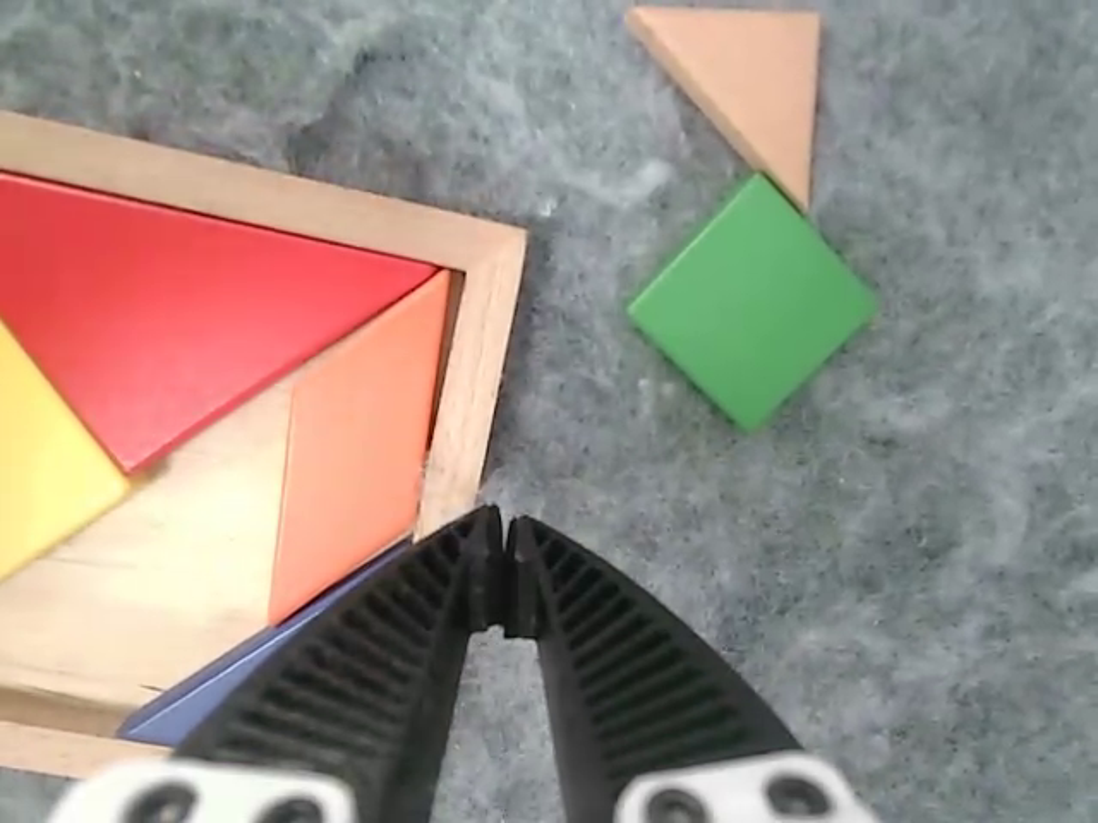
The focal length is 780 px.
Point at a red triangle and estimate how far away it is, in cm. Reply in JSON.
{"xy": [158, 316], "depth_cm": 14.0}
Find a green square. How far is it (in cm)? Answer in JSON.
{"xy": [757, 300], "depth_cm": 14.9}
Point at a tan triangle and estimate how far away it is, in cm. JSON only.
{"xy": [745, 64], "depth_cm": 14.2}
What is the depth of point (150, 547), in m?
0.15
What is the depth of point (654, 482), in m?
0.16
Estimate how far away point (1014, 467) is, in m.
0.17
